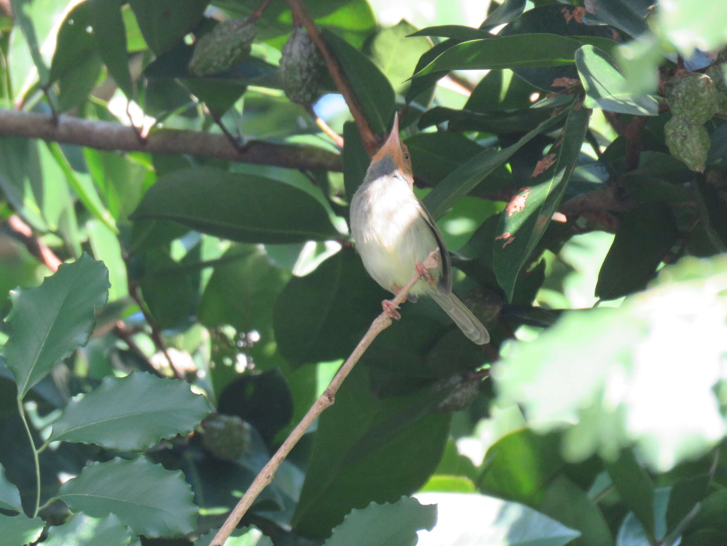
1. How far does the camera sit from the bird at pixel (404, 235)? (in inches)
I'd estimate 16.8 in.
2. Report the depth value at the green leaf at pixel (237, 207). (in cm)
The depth is 40.0 cm.
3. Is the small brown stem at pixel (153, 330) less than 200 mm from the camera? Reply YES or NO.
NO
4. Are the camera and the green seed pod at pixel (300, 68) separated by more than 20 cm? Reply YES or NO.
YES
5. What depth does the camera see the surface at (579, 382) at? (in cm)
Estimated at 20.6 cm.
